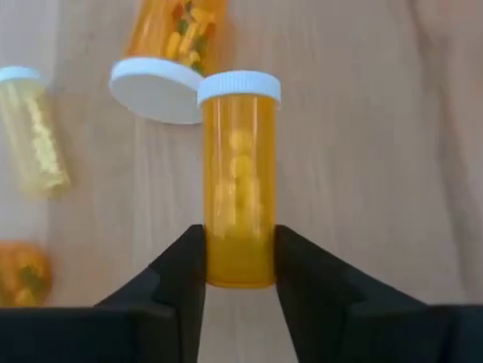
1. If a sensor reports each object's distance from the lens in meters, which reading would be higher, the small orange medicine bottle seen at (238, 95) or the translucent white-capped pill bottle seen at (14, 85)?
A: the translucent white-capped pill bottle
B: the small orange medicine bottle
A
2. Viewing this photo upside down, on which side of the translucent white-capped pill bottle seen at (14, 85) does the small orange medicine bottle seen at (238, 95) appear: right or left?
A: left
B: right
A
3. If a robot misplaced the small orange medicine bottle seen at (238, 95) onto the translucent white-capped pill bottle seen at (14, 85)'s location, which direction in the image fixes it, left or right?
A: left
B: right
B
